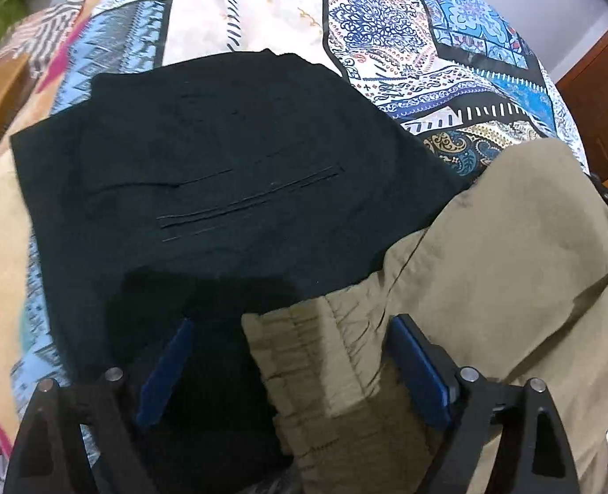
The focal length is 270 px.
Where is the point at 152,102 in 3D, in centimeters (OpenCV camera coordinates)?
(-9.3, -9.1, 13.2)

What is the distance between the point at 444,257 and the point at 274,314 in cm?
7.8

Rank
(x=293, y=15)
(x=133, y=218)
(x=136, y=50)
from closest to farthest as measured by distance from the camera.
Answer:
(x=133, y=218)
(x=136, y=50)
(x=293, y=15)

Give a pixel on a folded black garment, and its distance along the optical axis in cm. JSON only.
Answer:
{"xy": [210, 182], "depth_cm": 13.3}

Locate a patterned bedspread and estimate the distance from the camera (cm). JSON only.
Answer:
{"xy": [400, 40], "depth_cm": 24.2}

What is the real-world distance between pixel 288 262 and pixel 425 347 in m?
0.072

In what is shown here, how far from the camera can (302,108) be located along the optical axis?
163mm

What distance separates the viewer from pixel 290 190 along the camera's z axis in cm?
14.1

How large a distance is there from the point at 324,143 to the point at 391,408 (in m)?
0.144

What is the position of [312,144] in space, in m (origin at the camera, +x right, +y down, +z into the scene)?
(0.006, -0.061, 0.154)

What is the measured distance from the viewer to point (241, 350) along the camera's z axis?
0.107 m

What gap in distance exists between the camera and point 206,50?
166 mm

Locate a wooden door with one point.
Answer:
(603, 93)

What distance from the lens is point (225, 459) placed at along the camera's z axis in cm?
8.6

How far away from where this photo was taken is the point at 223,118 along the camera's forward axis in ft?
0.483

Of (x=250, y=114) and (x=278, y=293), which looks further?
(x=250, y=114)

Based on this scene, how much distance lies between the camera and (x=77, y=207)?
0.344 ft

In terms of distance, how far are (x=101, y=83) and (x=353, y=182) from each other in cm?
18.1

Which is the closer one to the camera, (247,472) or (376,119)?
(247,472)

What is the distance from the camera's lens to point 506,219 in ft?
0.333
